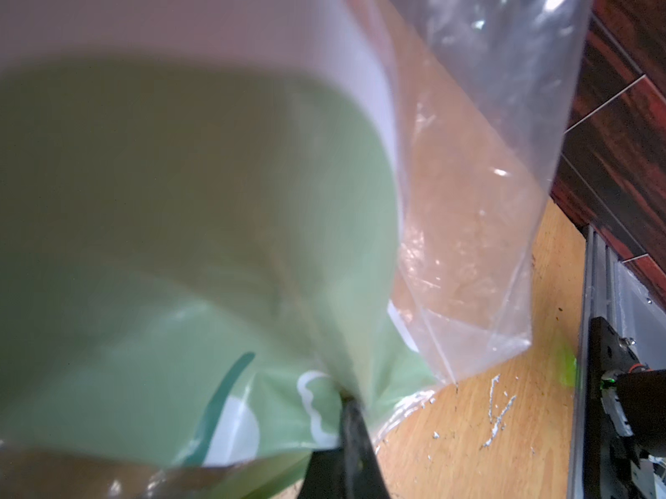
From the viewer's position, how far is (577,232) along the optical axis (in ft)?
1.410

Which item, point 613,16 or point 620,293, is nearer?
point 613,16

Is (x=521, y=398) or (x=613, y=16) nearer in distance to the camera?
(x=521, y=398)

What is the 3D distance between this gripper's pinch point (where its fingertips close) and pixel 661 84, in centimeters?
54.7

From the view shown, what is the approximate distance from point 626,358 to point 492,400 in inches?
9.39

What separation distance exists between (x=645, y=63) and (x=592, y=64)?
0.053m

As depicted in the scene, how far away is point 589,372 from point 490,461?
18.4 centimetres

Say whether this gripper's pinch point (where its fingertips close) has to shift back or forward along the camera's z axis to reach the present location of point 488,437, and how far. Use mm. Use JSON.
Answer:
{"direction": "forward", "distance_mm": 95}

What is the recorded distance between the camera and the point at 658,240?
0.423 meters

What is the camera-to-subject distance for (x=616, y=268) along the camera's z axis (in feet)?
1.418

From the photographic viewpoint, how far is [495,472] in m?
0.180

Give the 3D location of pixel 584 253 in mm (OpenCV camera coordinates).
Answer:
(373, 5, 409)

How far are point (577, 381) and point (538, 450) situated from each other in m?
0.105

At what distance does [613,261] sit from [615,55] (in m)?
0.285

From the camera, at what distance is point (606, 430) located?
23.7 centimetres

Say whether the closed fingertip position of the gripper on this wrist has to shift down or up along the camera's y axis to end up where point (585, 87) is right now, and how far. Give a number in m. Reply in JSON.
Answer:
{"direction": "up", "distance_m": 0.267}

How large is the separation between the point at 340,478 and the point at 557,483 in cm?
24.4

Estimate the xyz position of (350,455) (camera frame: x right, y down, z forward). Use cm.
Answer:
(0.4, 4.8, 6.8)

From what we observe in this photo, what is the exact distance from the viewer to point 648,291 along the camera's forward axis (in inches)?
17.54

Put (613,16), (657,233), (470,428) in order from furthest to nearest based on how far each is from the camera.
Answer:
(657,233), (613,16), (470,428)

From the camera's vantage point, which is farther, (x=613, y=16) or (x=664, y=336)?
(x=664, y=336)

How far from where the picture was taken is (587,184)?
1.449 feet

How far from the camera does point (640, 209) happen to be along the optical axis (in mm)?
418

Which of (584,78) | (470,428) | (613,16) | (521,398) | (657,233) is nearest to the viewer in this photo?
(470,428)

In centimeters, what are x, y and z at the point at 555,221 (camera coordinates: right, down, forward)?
(32.6, -3.8, 40.6)

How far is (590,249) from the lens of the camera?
1.386ft

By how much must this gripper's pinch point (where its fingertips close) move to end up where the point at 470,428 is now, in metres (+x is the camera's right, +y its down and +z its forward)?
(0.090, 0.061, 0.090)
